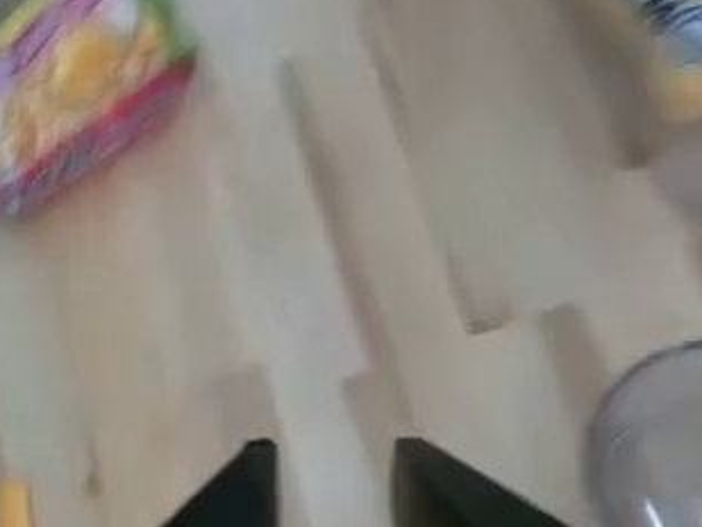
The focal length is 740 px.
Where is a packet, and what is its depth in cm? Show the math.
Position in the image: (62, 53)
Edge pixels: (15, 5), (115, 157)
Size in the image = √((115 − 15)² + (157 − 5)²) = 182 px
Real size ≈ 8.3 cm
Depth = focal length × real size / size in the image = 740 × 8.3 / 182 = 33.7 cm
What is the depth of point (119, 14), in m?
0.33
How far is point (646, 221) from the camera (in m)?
0.29
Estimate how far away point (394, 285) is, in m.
0.32
